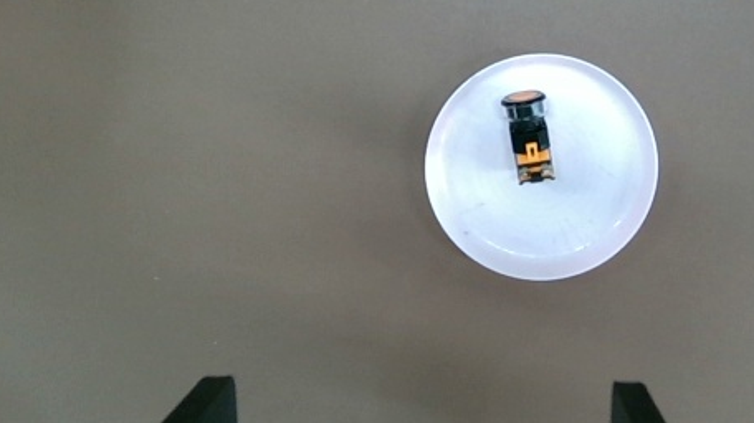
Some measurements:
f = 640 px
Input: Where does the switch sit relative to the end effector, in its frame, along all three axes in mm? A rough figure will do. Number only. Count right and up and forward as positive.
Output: [+58, +42, +331]
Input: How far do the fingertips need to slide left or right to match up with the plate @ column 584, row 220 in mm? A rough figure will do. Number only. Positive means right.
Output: +108
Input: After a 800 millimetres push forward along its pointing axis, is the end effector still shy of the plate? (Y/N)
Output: N
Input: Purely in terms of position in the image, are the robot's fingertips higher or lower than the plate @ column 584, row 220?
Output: lower
